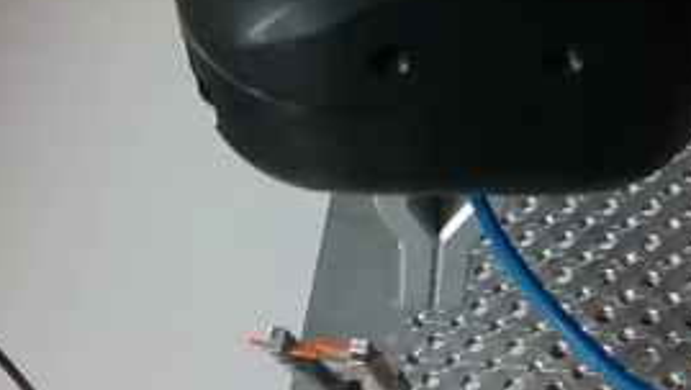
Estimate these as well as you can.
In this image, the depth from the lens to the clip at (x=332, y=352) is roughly 224 mm.
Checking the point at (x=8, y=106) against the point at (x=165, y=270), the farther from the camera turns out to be the point at (x=8, y=106).
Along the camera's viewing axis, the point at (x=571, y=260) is 387 mm out.
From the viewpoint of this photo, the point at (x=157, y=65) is 1463 mm away.
